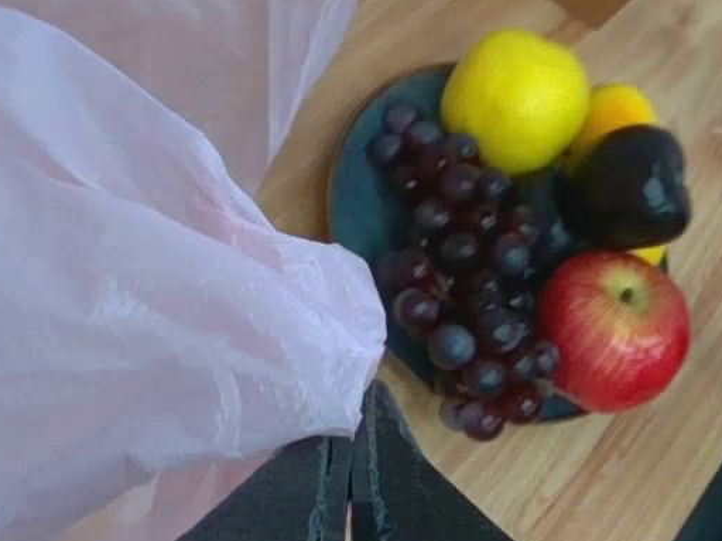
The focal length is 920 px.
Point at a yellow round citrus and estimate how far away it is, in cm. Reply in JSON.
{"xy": [516, 91], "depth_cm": 46.6}
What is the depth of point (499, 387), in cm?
40.9
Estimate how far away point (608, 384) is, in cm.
43.8
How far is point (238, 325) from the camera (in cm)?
13.4
